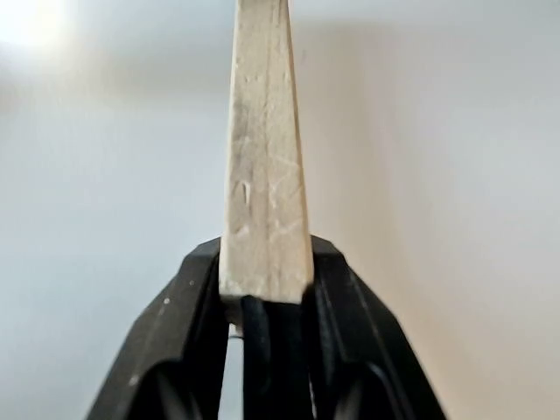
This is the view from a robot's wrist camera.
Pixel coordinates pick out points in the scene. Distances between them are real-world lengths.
* **point-to-point distance the spot at (283,140)–the spot at (257,45):** 4.6 cm
* **camera range to the spot at (283,140):** 8.3 cm
* **depth at the spot at (162,307):** 6.0 cm
* **3D dist the spot at (162,307) to the spot at (300,263):** 3.3 cm
* **which farther the spot at (257,45) or the spot at (190,286):** the spot at (257,45)
